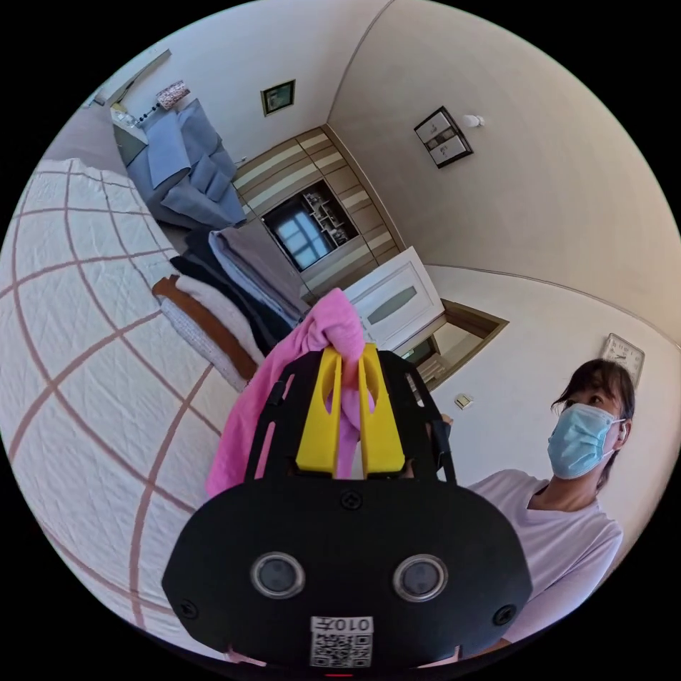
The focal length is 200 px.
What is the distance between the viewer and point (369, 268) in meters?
3.73

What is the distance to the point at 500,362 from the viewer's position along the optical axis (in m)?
1.16

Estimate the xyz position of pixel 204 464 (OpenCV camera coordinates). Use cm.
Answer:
(-23.9, 21.4, 25.9)

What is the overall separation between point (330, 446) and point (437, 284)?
306.8 centimetres

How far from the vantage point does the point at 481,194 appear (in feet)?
4.68

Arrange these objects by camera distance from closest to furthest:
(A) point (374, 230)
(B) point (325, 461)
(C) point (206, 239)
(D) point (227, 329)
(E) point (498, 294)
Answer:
(B) point (325, 461) → (C) point (206, 239) → (D) point (227, 329) → (E) point (498, 294) → (A) point (374, 230)

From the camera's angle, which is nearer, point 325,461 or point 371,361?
point 325,461

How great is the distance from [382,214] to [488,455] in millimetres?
3970

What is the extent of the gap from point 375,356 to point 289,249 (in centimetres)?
390.8

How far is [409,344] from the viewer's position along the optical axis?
239.7 cm

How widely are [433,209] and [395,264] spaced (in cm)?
121.3

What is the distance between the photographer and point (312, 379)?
9.4 cm

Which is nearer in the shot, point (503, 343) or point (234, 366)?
point (234, 366)

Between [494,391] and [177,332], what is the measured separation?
1595 mm

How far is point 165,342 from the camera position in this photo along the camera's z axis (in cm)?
35.2

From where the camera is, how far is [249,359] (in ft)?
1.72

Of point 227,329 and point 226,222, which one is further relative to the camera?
point 226,222

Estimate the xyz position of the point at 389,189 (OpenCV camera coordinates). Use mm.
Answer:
(816, -2530, 2758)

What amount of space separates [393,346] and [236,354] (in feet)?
6.73

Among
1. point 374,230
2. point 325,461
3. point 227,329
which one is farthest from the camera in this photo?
point 374,230

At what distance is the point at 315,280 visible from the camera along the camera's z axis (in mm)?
3639

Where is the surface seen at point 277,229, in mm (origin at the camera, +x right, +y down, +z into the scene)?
(-1156, -2052, 3273)

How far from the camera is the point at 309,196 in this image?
3236 mm
